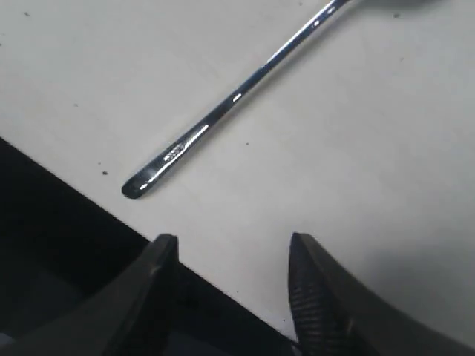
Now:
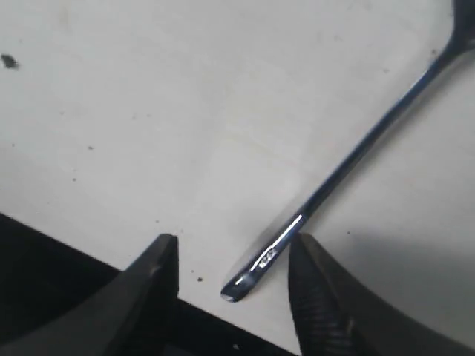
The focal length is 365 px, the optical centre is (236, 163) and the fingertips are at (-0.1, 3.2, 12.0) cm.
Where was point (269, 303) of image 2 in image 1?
[166, 205]
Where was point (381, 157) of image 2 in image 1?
[284, 79]
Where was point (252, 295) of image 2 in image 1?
[152, 194]
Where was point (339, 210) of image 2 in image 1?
[243, 122]
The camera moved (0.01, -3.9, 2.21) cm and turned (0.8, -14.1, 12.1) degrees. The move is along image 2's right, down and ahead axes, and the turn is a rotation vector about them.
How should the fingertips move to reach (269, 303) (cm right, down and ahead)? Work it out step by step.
In image 1: (166, 205)
Lens distortion: small
Corrected for the turn = (166, 205) rotated by (-0.8, 14.1, -12.1) degrees = (267, 214)
Shift in y = 214 - 303 = -89 px
Pixels from centre = 214 - 163 = 51 px
Depth = (focal length · move down - pixels from centre · move ahead) / shift = (365 · (-3.9) - 51 · 2.21) / (-89) = (-1423.5 - 112.71) / (-89) = -1536.21 / (-89) = 17.3 cm
Right of the camera = (x - centre x) · depth / focal length = (269 - 236) · 17.3 / 365 = 1.6 cm
Down from the camera = (y - centre y) · depth / focal length = (303 - 163) · 17.3 / 365 = 6.6 cm
From the fingertips = (right, down, depth) - fingertips = (1.6, 6.6, 17.3) - (-0.1, 3.2, 12.0) = (1.7, 3.4, 5.3) cm
Between the fingers? no
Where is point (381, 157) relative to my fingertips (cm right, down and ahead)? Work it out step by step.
In image 1: (284, 79)
Lens distortion: small
Corrected for the turn = (284, 79) rotated by (-0.8, 14.1, -12.1) degrees = (359, 61)
Shift in y = 61 - 157 = -96 px
Pixels from centre = 61 - 163 = -102 px
Depth = (focal length · move down - pixels from centre · move ahead) / shift = (365 · (-3.9) - (-102) · 2.21) / (-96) = (-1423.5 - (-225.42)) / (-96) = -1198.08 / (-96) = 12.5 cm
Right of the camera = (x - centre x) · depth / focal length = (381 - 236) · 12.5 / 365 = 5.0 cm
Down from the camera = (y - centre y) · depth / focal length = (157 - 163) · 12.5 / 365 = -0.2 cm
From the fingertips = (right, down, depth) - fingertips = (5.0, -0.2, 12.5) - (-0.1, 3.2, 12.0) = (5.1, -3.4, 0.5) cm
Between the fingers? no
